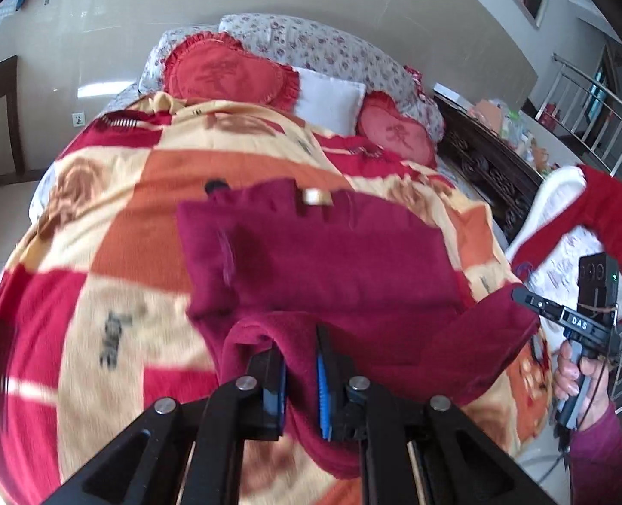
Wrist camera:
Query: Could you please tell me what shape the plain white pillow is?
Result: The plain white pillow is roughly rectangular.
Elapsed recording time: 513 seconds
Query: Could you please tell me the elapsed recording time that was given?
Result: The elapsed recording time given was 513 seconds.
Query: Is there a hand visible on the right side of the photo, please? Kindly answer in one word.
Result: Yes
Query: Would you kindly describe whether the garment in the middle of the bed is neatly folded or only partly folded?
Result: The garment is only partly folded, with its lower part bunched up near the gripper.
Query: If I drew a straight line from the maroon fleece garment at (333, 262) to the white pillow at (330, 98), how long would it be, in centimeters?
Result: 70.6 centimetres
Query: In three-dimensional space, how far apart are the spot at pixel (479, 82) and the patterned blanket at (107, 271), in centimeters?
Result: 211.6 centimetres
